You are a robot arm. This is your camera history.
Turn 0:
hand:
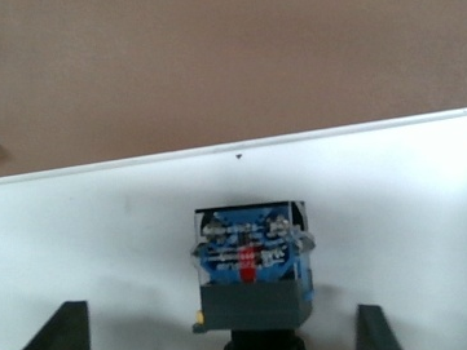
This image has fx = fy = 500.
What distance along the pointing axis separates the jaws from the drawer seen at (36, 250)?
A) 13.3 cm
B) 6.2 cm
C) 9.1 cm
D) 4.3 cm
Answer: D) 4.3 cm
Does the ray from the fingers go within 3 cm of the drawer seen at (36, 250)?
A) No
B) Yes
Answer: A) No
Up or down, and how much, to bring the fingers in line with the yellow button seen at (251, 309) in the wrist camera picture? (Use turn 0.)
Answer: Up: 1.1 cm.
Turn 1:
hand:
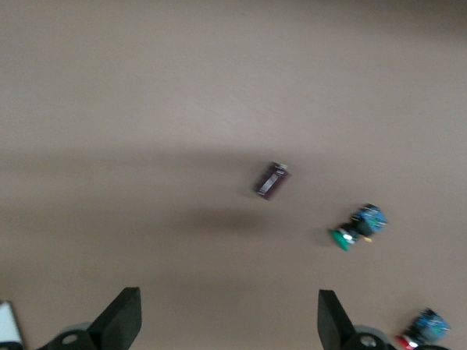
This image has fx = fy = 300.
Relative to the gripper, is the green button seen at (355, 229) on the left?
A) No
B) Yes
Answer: A) No
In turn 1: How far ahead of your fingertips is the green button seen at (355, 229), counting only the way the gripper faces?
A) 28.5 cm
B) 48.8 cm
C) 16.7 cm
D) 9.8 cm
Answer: A) 28.5 cm
